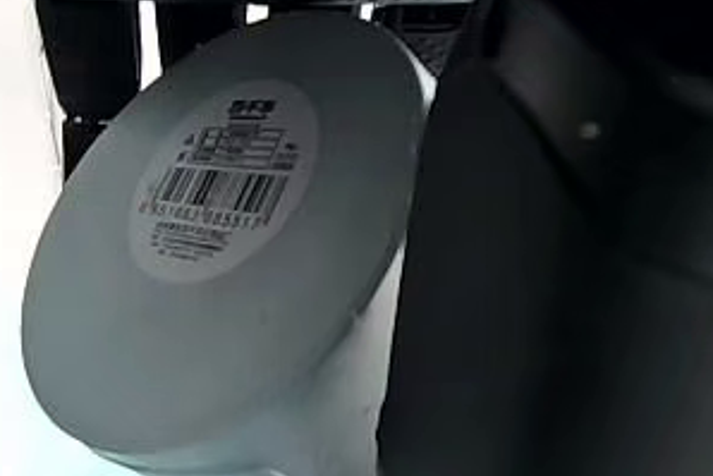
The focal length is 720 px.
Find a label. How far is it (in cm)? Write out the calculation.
Location: (228, 178)
Edges: (151, 273), (299, 91)
Size in pixels = √((299 − 151)² + (273 − 91)²) = 235 px
True size ≈ 3.4 cm
Distance from the camera = focal length × true size ÷ size in pixels = 720 × 3.4 ÷ 235 = 10.4 cm
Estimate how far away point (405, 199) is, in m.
0.083
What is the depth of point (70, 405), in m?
0.098
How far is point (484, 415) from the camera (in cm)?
5.7
